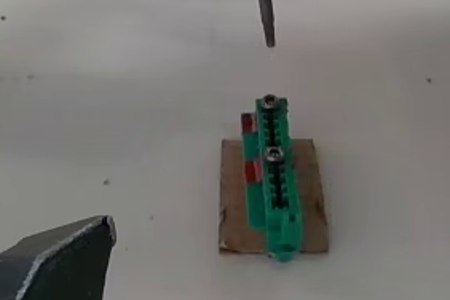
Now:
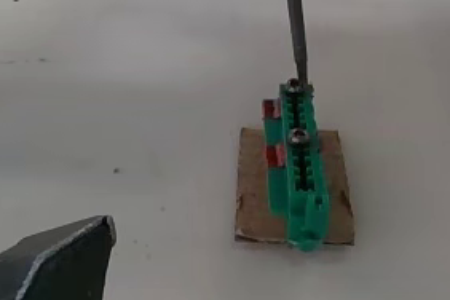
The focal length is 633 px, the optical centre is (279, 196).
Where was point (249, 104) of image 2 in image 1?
[229, 118]
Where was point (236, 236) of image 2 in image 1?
[220, 248]
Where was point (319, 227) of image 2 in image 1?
[295, 240]
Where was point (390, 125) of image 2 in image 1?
[361, 136]
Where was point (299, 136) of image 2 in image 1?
[274, 154]
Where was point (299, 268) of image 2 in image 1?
[278, 272]
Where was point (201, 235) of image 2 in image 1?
[187, 243]
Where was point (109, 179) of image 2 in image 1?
[99, 192]
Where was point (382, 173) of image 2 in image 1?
[354, 181]
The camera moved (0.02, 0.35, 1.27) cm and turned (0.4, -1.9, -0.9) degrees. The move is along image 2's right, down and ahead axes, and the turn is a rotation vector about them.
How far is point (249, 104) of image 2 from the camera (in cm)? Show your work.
Same point in image 1: (229, 118)
Lens distortion: small
Corrected for the turn = (229, 118) rotated by (-0.4, 1.9, 0.9) degrees = (251, 122)
Parallax in y = 122 - 104 = 18 px
Pixels from centre = 122 - 196 = -74 px
Depth = (focal length * move down - pixels from centre * move ahead) / parallax = (633 * 0.35 - (-74) * 1.27) / 18 = (221.55 - (-93.98)) / 18 = 315.53 / 18 = 17.5 cm
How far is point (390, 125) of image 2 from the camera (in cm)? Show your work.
Same point in image 1: (361, 136)
Lens distortion: small
Corrected for the turn = (361, 136) rotated by (-0.4, 1.9, 0.9) degrees = (383, 142)
Parallax in y = 142 - 125 = 17 px
Pixels from centre = 142 - 196 = -54 px
Depth = (focal length * move down - pixels from centre * move ahead) / parallax = (633 * 0.35 - (-54) * 1.27) / 17 = (221.55 - (-68.58)) / 17 = 290.13 / 17 = 17.1 cm
